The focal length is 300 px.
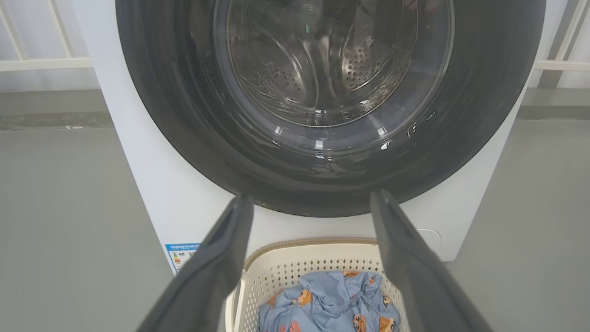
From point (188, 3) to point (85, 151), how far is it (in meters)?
0.910

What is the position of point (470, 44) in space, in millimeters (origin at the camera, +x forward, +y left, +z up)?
(332, -206, 143)

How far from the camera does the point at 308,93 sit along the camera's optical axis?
0.432 metres

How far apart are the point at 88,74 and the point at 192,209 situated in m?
0.999

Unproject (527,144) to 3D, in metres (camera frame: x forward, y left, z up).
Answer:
(0.995, -0.818, 0.072)

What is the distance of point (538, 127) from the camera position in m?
1.091

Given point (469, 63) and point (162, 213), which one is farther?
point (162, 213)

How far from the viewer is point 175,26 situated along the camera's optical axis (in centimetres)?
32.3

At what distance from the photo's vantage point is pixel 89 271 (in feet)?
2.119

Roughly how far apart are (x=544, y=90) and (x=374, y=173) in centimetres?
131.4

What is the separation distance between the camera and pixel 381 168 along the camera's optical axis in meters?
0.421

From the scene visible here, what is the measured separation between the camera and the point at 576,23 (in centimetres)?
99.6

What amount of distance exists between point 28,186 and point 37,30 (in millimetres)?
506

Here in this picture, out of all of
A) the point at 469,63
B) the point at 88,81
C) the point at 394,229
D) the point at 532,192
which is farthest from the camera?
the point at 88,81

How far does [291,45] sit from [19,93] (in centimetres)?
130.5

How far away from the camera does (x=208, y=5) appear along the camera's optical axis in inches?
12.77

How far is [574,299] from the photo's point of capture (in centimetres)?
54.0

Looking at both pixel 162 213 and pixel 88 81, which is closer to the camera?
pixel 162 213

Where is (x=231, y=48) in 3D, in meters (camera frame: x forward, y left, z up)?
(0.368, 0.077, 0.143)

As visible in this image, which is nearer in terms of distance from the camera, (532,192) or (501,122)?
(501,122)

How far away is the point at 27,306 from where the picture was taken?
1.926 ft

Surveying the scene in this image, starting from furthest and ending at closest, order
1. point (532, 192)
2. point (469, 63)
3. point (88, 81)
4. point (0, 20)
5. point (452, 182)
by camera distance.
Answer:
point (88, 81)
point (0, 20)
point (532, 192)
point (452, 182)
point (469, 63)

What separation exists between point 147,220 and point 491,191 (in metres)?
0.888
